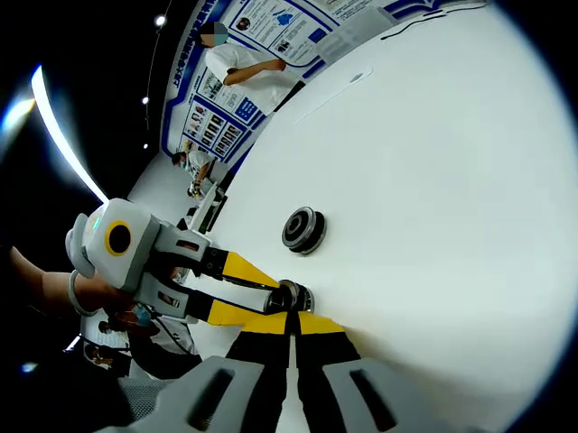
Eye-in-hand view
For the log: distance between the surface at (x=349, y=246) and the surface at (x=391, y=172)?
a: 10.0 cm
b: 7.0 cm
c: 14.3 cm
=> b
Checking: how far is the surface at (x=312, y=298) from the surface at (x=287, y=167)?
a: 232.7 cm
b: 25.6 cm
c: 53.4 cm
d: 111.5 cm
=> b
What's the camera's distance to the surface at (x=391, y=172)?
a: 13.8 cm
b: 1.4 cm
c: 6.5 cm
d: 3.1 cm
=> a
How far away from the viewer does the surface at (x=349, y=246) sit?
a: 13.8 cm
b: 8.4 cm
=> a
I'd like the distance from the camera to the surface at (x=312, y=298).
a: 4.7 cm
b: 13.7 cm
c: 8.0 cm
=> b
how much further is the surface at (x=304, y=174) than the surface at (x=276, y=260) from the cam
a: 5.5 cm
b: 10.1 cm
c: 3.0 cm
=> a
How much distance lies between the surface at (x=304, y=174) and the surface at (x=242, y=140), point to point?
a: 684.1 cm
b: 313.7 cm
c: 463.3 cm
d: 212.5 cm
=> b
